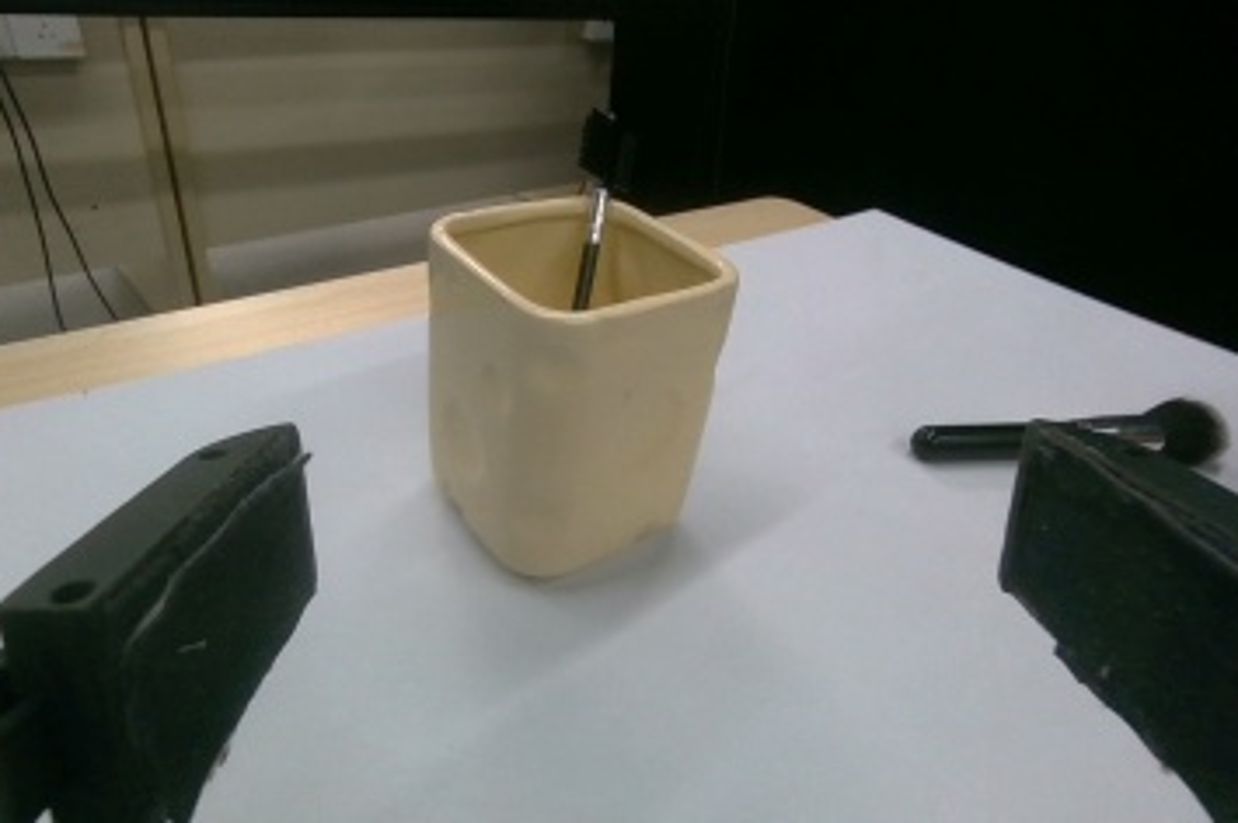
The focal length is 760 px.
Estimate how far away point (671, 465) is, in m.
0.266
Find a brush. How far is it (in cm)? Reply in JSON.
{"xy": [1176, 430], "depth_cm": 36.5}
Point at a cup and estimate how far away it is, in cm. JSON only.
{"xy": [570, 392], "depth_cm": 21.6}
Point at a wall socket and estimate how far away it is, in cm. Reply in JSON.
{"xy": [33, 36], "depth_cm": 106.8}
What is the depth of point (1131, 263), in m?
0.898
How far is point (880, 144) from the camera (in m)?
1.162
